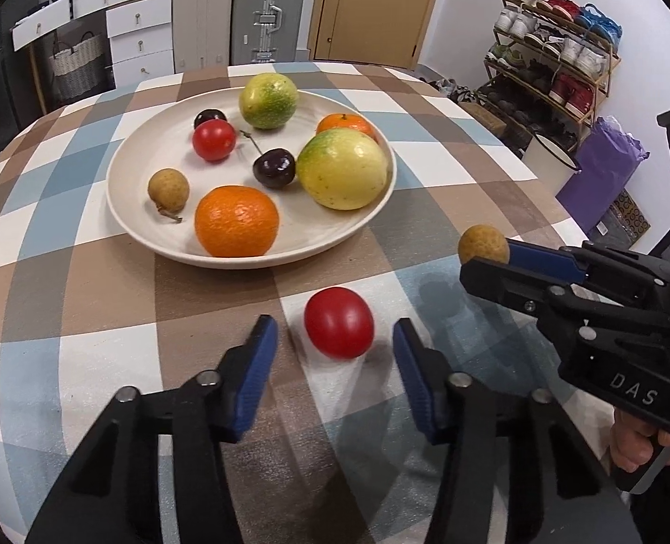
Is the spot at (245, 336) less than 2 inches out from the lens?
no
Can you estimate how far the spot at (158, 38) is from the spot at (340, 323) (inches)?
~68.4 inches
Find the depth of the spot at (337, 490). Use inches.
~4.2 inches
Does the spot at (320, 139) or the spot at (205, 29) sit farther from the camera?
the spot at (205, 29)
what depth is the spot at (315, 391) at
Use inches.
~5.3 inches
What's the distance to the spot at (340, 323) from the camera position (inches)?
~5.0 inches
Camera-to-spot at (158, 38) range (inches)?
~36.1 inches
